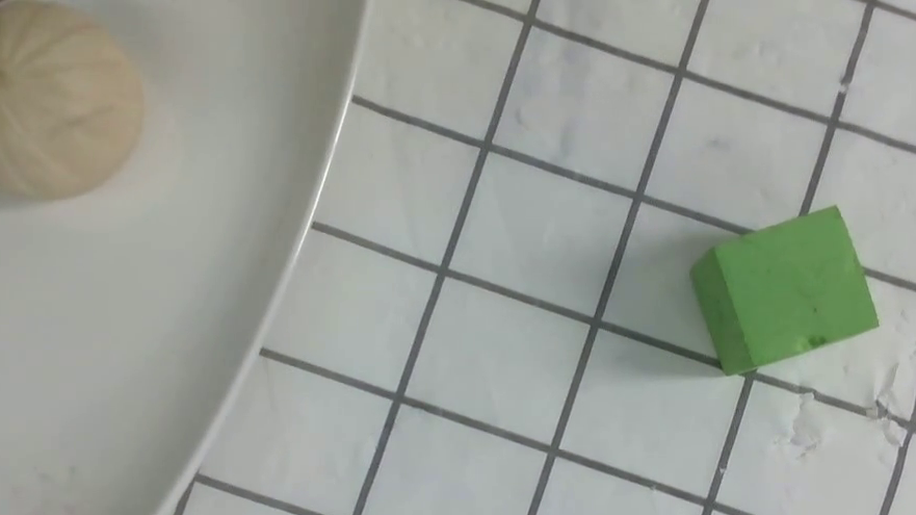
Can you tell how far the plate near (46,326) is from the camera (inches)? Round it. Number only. 11
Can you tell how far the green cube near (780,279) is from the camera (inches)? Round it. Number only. 10
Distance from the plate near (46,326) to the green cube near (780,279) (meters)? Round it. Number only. 0.21
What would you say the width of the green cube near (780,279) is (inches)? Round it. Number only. 2
